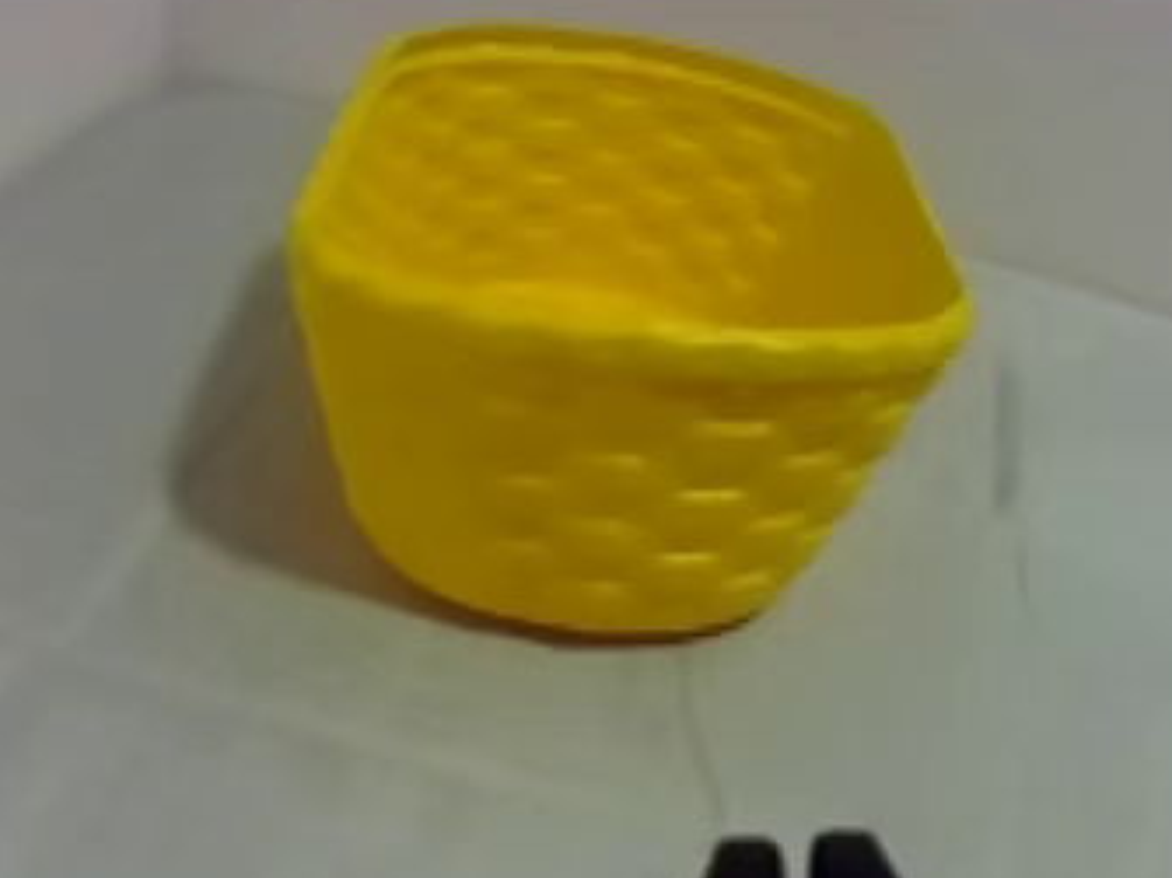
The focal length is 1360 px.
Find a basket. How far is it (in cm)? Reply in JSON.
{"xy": [659, 257], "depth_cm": 53.9}
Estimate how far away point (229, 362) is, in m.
0.473
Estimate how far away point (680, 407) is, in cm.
33.4
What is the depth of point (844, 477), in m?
0.383
